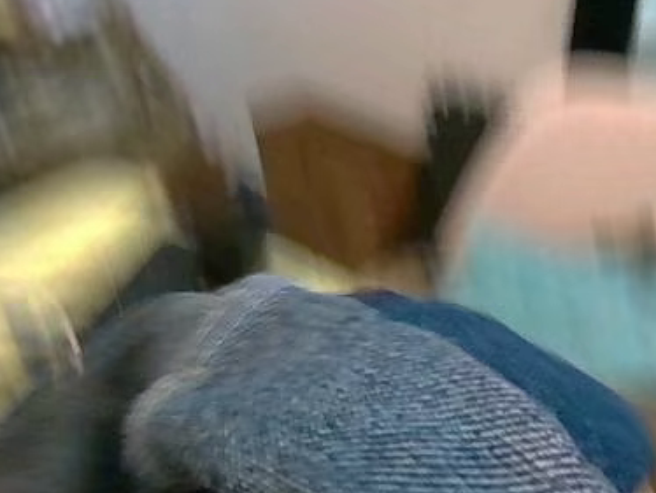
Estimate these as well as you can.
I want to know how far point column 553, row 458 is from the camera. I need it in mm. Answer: 62
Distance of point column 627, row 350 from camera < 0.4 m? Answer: No
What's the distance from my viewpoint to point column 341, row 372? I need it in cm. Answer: 7.1
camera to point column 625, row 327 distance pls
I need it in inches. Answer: 25.4
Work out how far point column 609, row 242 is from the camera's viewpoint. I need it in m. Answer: 0.780
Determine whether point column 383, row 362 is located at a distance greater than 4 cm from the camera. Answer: Yes
